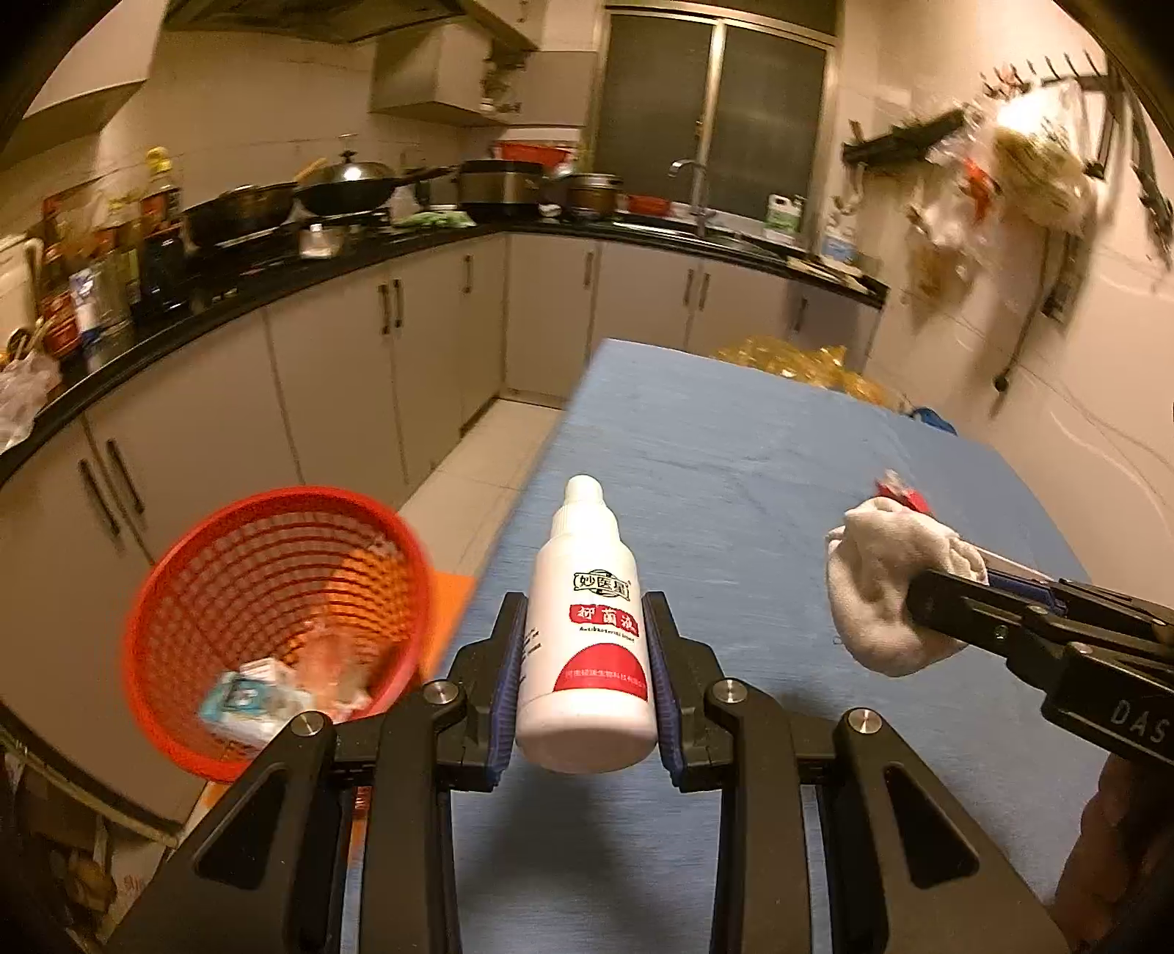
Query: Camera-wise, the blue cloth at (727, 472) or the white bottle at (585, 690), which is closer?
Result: Closer: the white bottle
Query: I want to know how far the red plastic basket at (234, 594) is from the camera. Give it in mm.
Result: It's roughly 248mm from the lens.
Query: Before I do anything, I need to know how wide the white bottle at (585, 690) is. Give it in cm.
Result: It measures about 2.7cm.
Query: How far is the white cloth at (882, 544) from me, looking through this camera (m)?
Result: It's 0.128m away.
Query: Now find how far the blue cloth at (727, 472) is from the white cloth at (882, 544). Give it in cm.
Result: About 22.5cm, straight-line.
